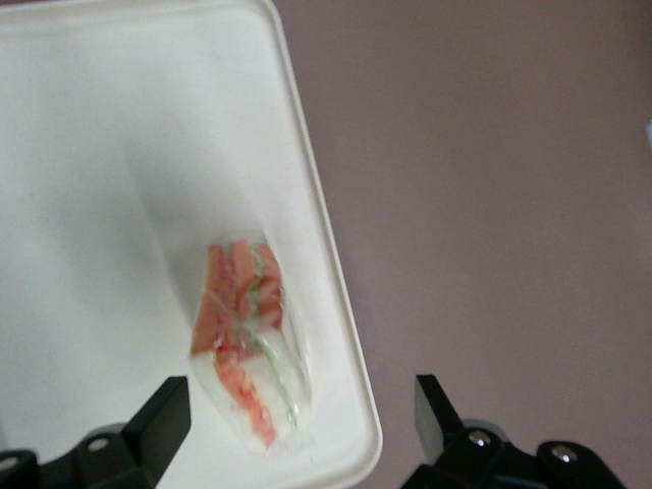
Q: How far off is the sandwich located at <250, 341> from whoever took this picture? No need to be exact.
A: 0.22 m.
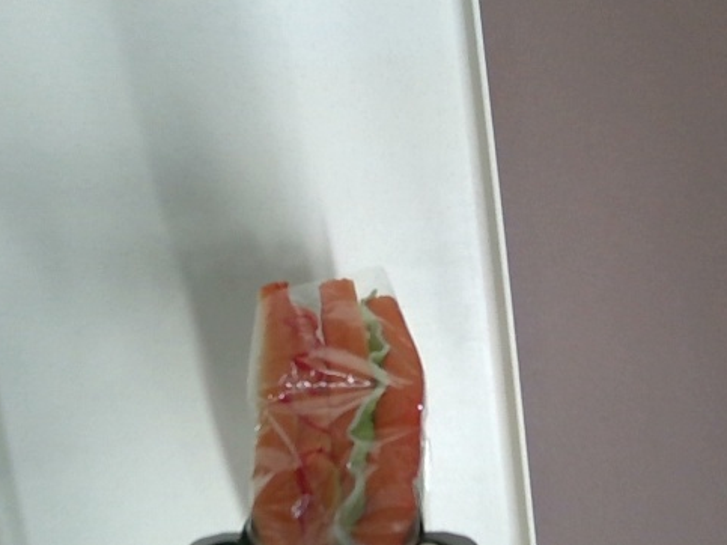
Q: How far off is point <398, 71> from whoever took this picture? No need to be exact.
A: 0.29 m.
